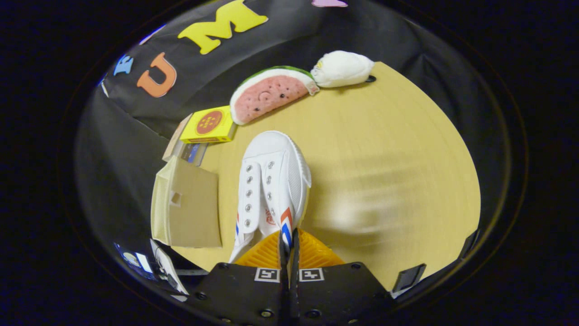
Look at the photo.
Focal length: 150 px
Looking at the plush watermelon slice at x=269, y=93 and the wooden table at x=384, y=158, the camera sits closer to the wooden table.
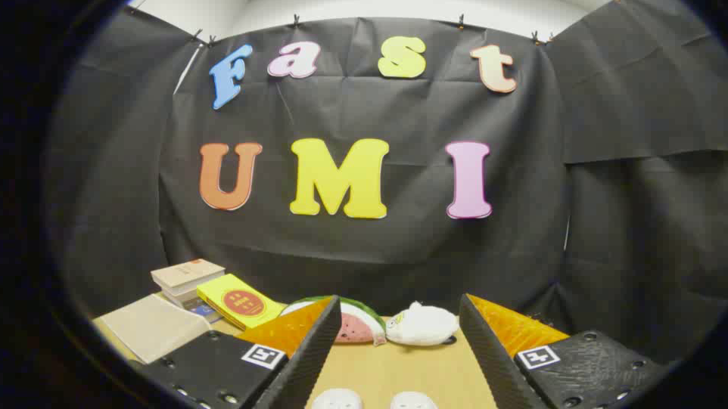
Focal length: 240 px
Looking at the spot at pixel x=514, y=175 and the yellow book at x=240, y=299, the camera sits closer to the yellow book at x=240, y=299.
